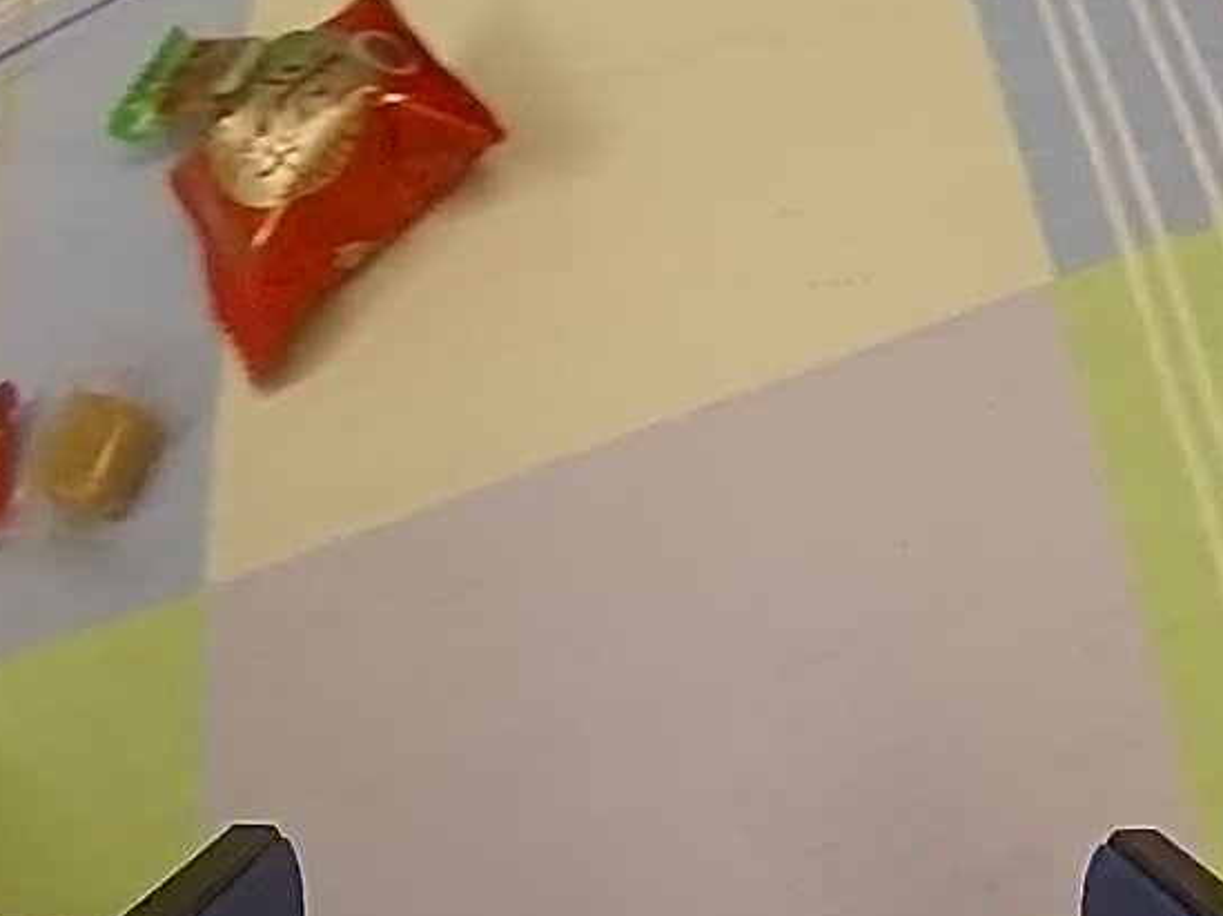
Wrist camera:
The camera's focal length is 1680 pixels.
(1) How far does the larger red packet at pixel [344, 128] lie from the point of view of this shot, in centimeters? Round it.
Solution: 27 cm
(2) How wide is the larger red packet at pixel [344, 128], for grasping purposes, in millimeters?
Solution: 38 mm
